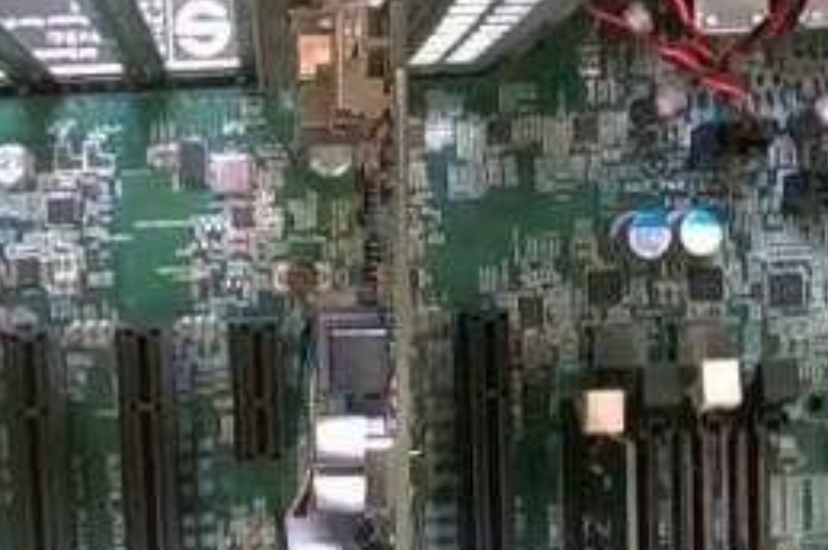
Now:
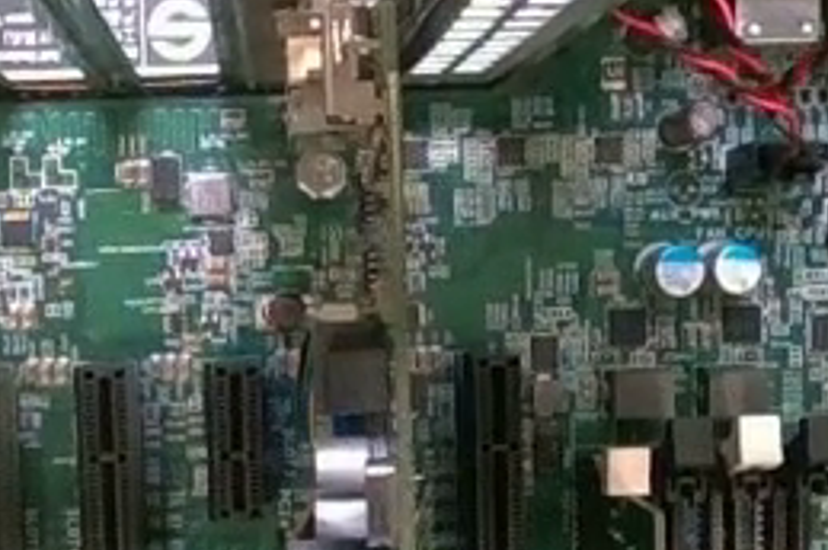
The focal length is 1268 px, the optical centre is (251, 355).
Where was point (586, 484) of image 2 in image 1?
[569, 426]
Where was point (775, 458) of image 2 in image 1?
[734, 399]
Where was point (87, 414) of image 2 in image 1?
[127, 369]
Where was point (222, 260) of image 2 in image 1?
[243, 232]
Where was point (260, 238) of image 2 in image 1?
[277, 212]
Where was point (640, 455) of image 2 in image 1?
[615, 397]
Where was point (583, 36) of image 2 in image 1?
[556, 30]
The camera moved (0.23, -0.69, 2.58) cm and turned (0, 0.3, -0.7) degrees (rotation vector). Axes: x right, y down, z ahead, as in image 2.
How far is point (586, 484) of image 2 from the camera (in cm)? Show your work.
Match in image 1: (569, 426)
Lens distortion: small
Corrected for the turn = (569, 426) rotated by (0, -0.3, 0.7) degrees = (561, 430)
Shift in y = 430 - 484 = -54 px
Pixels from centre = 430 - 355 = 75 px
Depth = (focal length · move down - pixels from centre · move ahead) / shift = (1268 · (-0.69) - 75 · 2.58) / (-54) = (-874.92 - 193.5) / (-54) = -1068.42 / (-54) = 19.8 cm
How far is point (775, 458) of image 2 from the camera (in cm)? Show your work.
Match in image 1: (734, 399)
Lens distortion: small
Corrected for the turn = (734, 399) rotated by (0, -0.3, 0.7) degrees = (726, 405)
Shift in y = 405 - 458 = -53 px
Pixels from centre = 405 - 355 = 50 px
Depth = (focal length · move down - pixels from centre · move ahead) / shift = (1268 · (-0.69) - 50 · 2.58) / (-53) = (-874.92 - 129) / (-53) = -1003.92 / (-53) = 18.9 cm
